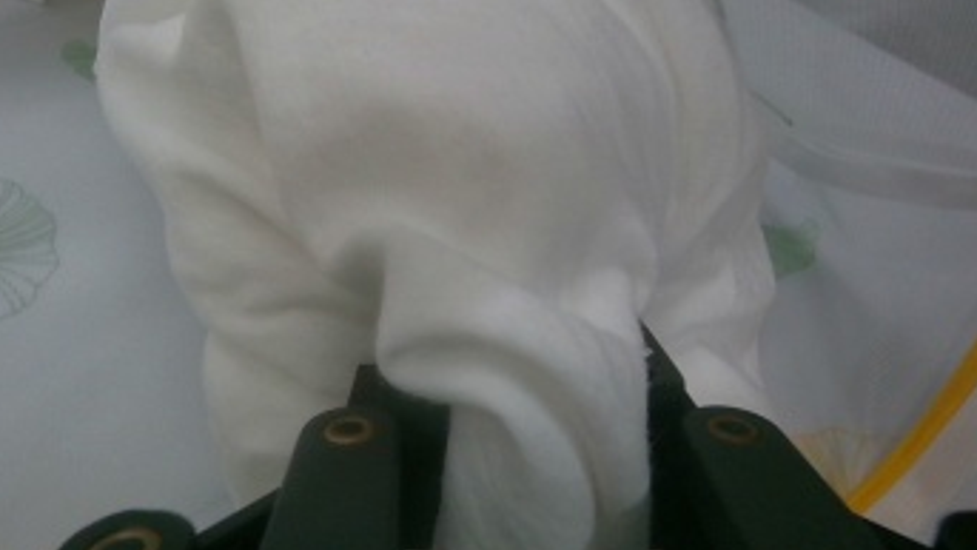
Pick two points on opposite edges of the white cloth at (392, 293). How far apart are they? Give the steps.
Real span ≈ 11.6 cm
Opposite edges: (186, 293), (773, 293)
Span in pixels = 773 − 186 = 587 px
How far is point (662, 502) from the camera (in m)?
0.079
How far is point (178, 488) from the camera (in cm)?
14.4
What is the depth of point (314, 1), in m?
0.087
